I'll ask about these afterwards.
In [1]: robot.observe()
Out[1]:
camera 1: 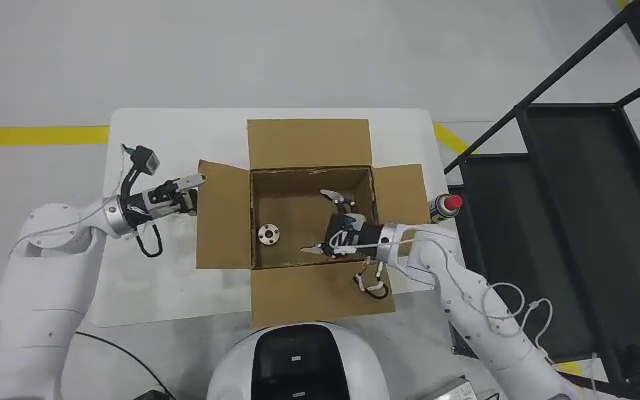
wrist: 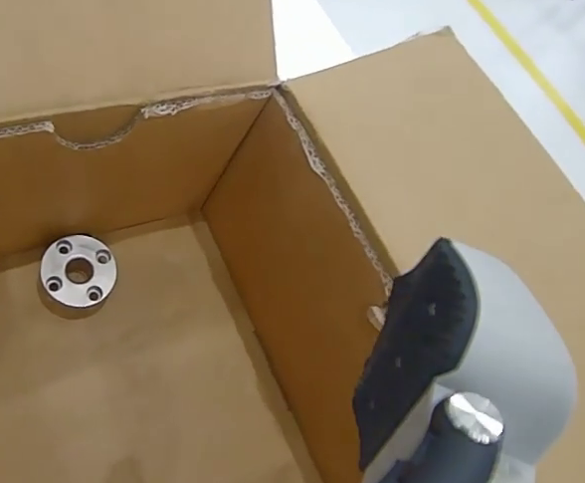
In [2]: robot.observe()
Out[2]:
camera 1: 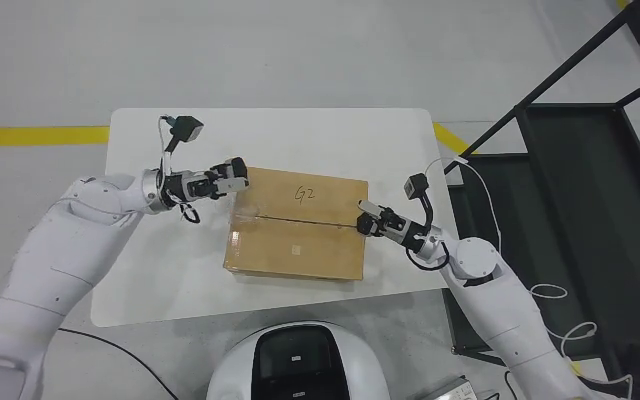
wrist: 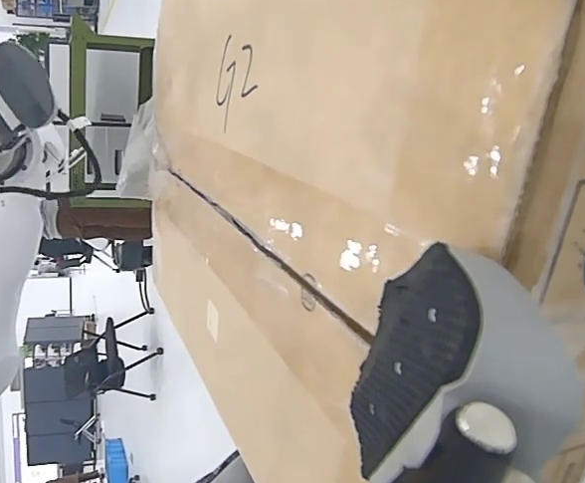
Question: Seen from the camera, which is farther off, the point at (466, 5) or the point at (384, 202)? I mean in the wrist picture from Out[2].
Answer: The point at (384, 202) is more distant.

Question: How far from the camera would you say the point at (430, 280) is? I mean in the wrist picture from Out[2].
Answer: It's roughly 0.096 meters from the lens.

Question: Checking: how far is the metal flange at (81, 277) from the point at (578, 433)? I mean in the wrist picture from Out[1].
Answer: I'd say 0.315 meters.

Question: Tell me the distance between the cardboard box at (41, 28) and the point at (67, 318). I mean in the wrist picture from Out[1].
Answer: The distance is about 0.203 meters.

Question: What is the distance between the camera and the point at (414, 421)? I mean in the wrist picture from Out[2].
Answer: The point at (414, 421) sits about 0.084 meters away.

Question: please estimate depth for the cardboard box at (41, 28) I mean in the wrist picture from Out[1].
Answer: About 0.220 meters.

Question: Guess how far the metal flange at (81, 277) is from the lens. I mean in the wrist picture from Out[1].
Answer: Depth: 0.342 meters.

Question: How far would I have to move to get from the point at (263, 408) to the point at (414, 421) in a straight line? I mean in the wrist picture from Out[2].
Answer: Estimated: 0.141 meters.

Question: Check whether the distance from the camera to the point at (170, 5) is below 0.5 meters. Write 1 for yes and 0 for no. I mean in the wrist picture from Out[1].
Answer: 1

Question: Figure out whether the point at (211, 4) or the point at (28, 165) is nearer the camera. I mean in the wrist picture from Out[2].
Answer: Looks like the point at (211, 4).

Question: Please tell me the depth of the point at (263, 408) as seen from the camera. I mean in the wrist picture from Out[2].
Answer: Close to 0.214 meters.

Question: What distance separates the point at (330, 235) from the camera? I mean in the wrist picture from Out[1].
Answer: I'd estimate 0.297 meters.

